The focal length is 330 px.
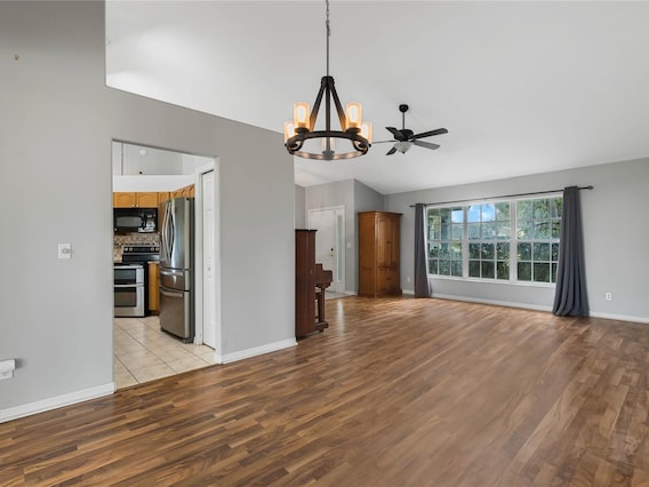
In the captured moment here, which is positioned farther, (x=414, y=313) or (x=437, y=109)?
(x=414, y=313)

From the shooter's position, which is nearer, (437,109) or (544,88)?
(544,88)

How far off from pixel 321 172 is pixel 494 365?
5833mm

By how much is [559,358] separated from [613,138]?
10.9ft

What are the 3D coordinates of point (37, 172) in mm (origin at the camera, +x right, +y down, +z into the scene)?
(-2106, -525, 2528)

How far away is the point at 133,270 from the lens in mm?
5551

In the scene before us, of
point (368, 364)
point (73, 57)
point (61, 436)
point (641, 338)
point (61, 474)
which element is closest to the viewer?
point (61, 474)

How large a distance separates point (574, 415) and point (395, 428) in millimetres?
1307

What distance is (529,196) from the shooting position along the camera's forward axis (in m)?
6.00

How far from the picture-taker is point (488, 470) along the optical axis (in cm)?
175

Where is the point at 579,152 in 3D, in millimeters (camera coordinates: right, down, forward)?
(3988, -1417, 4962)

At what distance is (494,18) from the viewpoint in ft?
9.53

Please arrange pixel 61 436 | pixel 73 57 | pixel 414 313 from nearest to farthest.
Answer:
pixel 61 436 → pixel 73 57 → pixel 414 313

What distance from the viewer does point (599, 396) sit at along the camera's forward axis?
2553mm

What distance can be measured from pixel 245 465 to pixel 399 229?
22.7ft

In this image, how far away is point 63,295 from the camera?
8.60ft

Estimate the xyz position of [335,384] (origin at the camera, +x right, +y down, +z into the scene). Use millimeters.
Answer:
(101, 1236, 2889)

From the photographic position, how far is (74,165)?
2660 millimetres

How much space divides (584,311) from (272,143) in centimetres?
563

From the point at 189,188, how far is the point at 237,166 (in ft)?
5.20

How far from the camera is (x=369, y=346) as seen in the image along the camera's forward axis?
3.93m

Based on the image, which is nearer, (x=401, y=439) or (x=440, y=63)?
(x=401, y=439)

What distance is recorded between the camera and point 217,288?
3388 millimetres
